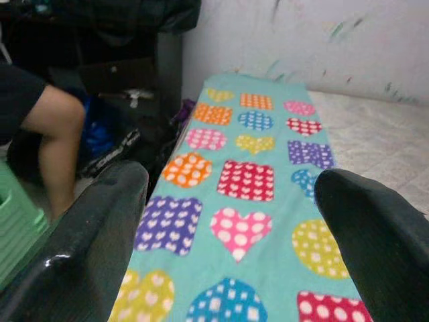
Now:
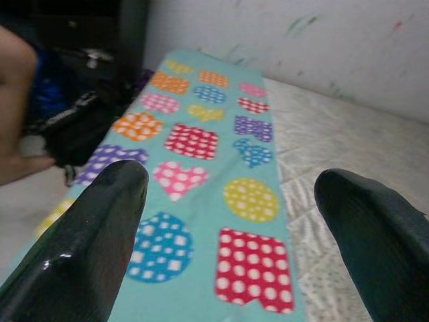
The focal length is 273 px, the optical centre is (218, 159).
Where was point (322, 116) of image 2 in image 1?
[384, 126]
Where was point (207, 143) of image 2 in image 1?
[263, 180]
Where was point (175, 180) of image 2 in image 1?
[236, 231]
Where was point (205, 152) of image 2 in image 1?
[262, 192]
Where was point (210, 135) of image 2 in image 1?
[264, 170]
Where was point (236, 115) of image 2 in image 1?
[288, 141]
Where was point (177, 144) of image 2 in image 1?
[230, 186]
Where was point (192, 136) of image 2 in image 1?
[245, 174]
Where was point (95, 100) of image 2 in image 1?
[139, 138]
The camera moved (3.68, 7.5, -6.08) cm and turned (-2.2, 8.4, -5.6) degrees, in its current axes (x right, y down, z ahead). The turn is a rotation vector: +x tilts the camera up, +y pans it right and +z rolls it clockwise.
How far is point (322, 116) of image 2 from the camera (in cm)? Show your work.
In image 1: (384, 126)
Lens distortion: small
Corrected for the turn = (384, 126) rotated by (2.2, -8.4, 5.6) degrees = (337, 132)
Shift in y = 132 - 116 = 16 px
Pixels from centre = 132 - 159 = -27 px
Depth = (focal length × move down - pixels from centre × move ahead) / shift = (273 × 7.5 - (-27) × (-6.08)) / 16 = (2047.5 - 164.16) / 16 = 1883.34 / 16 = 117.7 cm
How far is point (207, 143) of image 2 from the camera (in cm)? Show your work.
In image 1: (263, 180)
Lens distortion: small
Corrected for the turn = (263, 180) rotated by (2.2, -8.4, 5.6) degrees = (221, 172)
Shift in y = 172 - 143 = 29 px
Pixels from centre = 172 - 159 = 13 px
Depth = (focal length × move down - pixels from centre × move ahead) / shift = (273 × 7.5 - 13 × (-6.08)) / 29 = (2047.5 - (-79.04)) / 29 = 2126.54 / 29 = 73.3 cm
